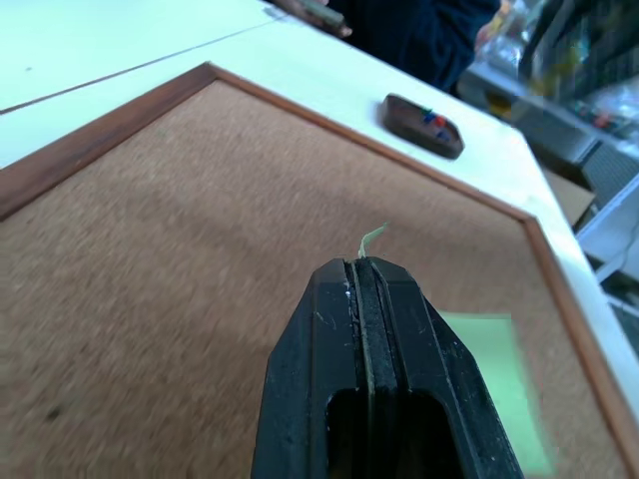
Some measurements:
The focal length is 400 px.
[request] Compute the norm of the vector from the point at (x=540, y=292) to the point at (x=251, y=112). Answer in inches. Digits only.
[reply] 9.1
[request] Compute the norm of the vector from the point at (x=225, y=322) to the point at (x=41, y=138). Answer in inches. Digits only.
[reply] 5.4
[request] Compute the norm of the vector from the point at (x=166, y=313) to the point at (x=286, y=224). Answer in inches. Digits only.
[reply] 3.1
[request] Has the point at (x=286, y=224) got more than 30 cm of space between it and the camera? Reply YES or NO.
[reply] NO
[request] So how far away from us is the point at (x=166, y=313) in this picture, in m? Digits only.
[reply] 0.134
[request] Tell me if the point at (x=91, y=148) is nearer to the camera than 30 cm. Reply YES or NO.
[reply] YES
